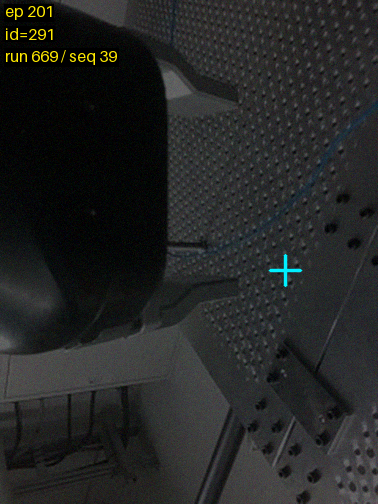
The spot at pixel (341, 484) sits forty-three centimetres from the camera.
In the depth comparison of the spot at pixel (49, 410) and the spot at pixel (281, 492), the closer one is the spot at pixel (281, 492).
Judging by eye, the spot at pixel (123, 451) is two hundred twenty centimetres from the camera.
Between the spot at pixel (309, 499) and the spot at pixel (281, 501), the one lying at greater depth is the spot at pixel (281, 501).
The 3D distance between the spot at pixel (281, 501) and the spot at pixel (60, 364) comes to ninety centimetres.
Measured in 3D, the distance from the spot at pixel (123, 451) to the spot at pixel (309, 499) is one hundred ninety-one centimetres.
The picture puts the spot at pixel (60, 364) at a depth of one hundred eighty-three centimetres.
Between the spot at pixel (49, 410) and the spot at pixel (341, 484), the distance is one hundred ninety-seven centimetres.
